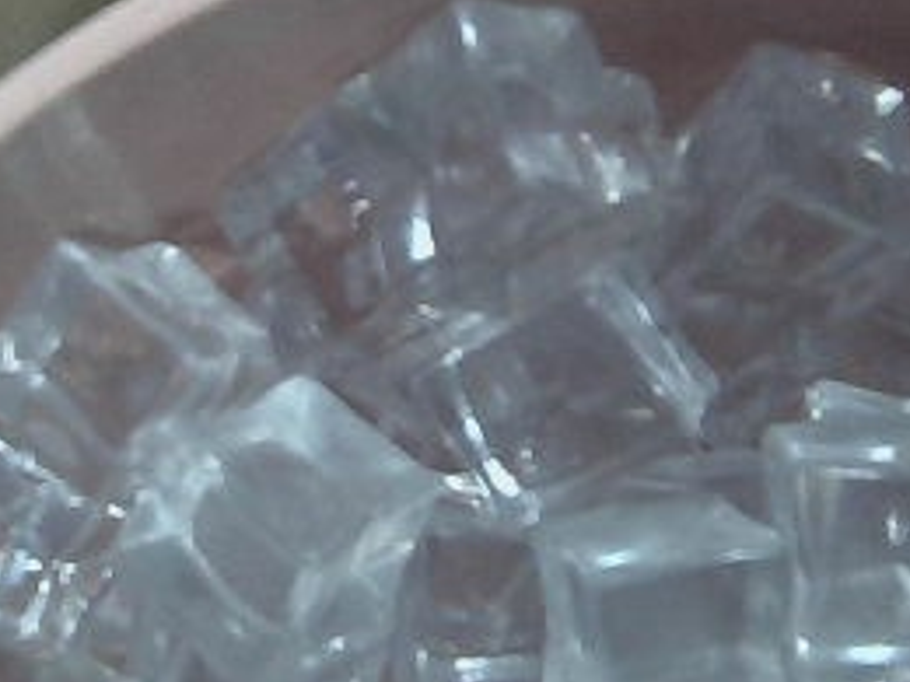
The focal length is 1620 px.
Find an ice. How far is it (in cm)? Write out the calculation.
Location: (666, 592)
Edge pixels: (548, 638), (786, 631)
Apparent size = sqrt((786 - 548)^2 + (638 - 631)^2) = 238 px
Physical size: about 2.4 cm
Distance = focal length * physical size / apparent size = 1620 * 2.4 / 238 = 16.3 cm
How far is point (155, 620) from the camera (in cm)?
16.9
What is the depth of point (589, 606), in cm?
16.3
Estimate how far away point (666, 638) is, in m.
0.164
